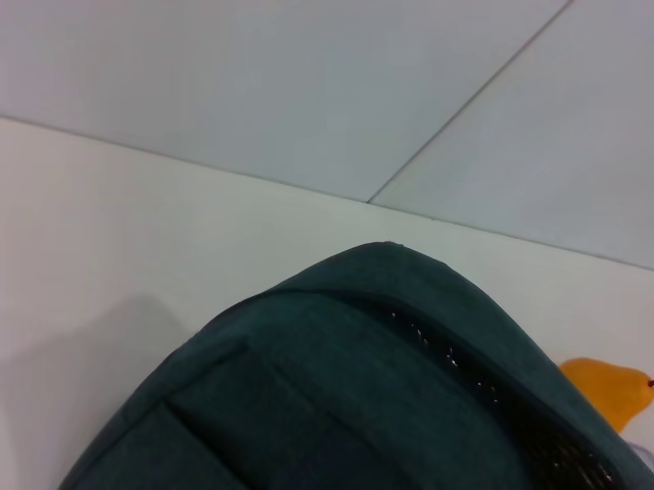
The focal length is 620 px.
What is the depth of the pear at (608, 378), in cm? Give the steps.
Actual size ≈ 6.0 cm
Opposite edges: (591, 359), (640, 412)
Size in pixels = √((640 - 591)² + (412 - 359)²) = 72 px
Distance from the camera = focal length · actual size / size in pixels = 620 · 6.0 / 72 = 51.7 cm
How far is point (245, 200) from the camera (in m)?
0.482
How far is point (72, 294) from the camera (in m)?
0.357
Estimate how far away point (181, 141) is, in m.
0.450
